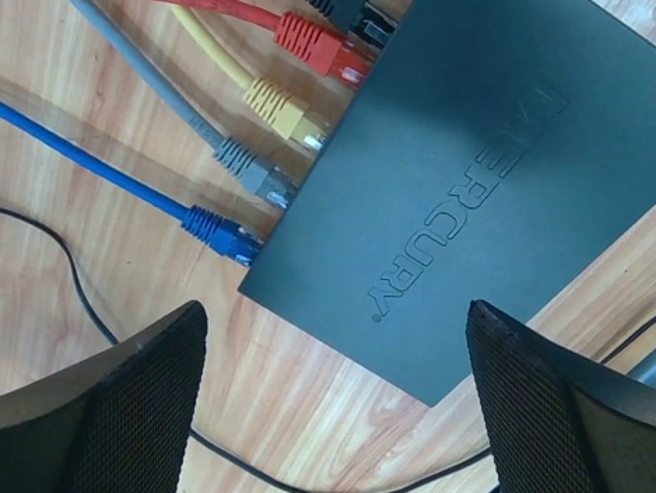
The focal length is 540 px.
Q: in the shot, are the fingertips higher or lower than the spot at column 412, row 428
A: In the shot, the fingertips appear higher than the spot at column 412, row 428.
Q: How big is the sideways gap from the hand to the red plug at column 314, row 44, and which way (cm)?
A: It's 0.8 cm to the left.
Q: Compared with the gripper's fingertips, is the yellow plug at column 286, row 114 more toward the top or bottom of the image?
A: The yellow plug at column 286, row 114 is closer to the top edge than the gripper's fingertips.
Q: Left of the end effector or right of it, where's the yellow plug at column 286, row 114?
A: Should be left.
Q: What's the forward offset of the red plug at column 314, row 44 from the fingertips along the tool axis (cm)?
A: Approximately 8.2 cm.
